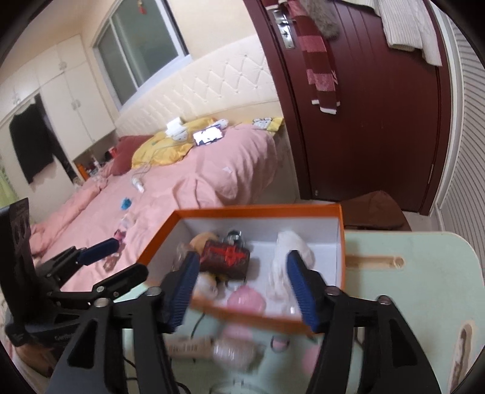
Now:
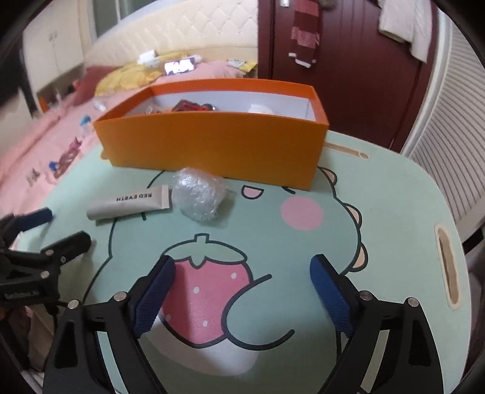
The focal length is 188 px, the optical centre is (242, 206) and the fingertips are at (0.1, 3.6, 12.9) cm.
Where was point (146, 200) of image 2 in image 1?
[193, 352]
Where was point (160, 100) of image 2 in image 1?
[190, 223]
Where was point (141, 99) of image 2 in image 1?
[171, 225]
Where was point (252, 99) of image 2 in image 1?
[282, 224]
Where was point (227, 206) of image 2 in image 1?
[257, 360]
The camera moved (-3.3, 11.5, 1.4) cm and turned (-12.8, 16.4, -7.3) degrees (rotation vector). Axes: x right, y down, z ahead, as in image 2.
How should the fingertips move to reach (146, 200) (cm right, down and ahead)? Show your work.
Same point in image 1: (193, 352)
Lens distortion: too large to triangulate
Estimated depth ~ 14.2 cm
Right of the camera ~ -8.1 cm
Down from the camera ~ -0.5 cm
Offset = (right, down, depth) - fingertips = (-8.1, -0.5, 14.2) - (0.1, 3.6, 12.9) = (-8.2, -4.1, 1.3) cm
If I closed now, would that point be between the fingertips? no
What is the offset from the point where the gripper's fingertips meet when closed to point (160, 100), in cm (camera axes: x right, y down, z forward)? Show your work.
Same point in image 1: (190, 223)
Lens distortion: too large to triangulate
Estimated depth ~ 23.7 cm
Right of the camera ~ -12.8 cm
Down from the camera ~ -16.5 cm
Offset = (right, down, depth) - fingertips = (-12.8, -16.5, 23.7) - (0.1, 3.6, 12.9) = (-12.9, -20.1, 10.8) cm
If I closed now, would that point be between the fingertips? no
